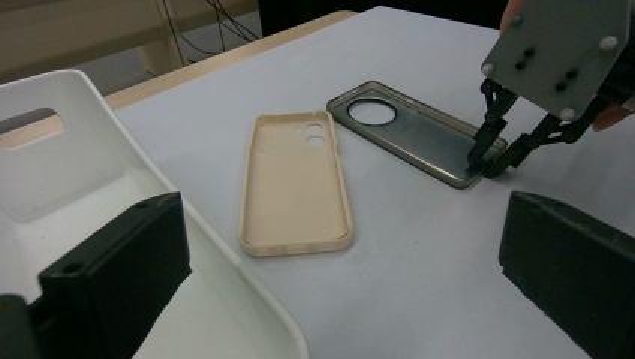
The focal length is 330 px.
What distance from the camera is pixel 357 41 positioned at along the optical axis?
506 millimetres

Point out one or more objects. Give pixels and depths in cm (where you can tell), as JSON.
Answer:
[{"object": "grey see-through phone case", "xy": [412, 130]}, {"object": "white bin", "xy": [74, 172], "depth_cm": 26.1}, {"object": "beige phone case", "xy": [295, 183], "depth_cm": 27.5}]

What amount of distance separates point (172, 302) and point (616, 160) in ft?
1.232

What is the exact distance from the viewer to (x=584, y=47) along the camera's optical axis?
16.7cm

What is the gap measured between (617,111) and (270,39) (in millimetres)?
517

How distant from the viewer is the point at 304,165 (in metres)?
0.291

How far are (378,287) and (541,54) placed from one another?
16.7 cm

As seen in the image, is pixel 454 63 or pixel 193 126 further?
pixel 454 63

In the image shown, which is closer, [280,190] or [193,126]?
[280,190]

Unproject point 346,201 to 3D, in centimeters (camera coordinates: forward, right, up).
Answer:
(24.9, 2.2, -1.6)

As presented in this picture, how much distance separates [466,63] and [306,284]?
1.245 ft

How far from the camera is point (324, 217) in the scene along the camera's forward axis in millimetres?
245

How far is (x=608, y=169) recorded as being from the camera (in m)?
0.278

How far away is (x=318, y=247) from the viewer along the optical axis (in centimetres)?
22.0

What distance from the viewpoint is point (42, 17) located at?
4.003 feet

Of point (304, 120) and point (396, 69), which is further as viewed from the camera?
point (396, 69)

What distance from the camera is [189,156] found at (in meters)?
0.307

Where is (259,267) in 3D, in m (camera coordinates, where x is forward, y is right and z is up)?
(0.215, -0.038, -0.058)
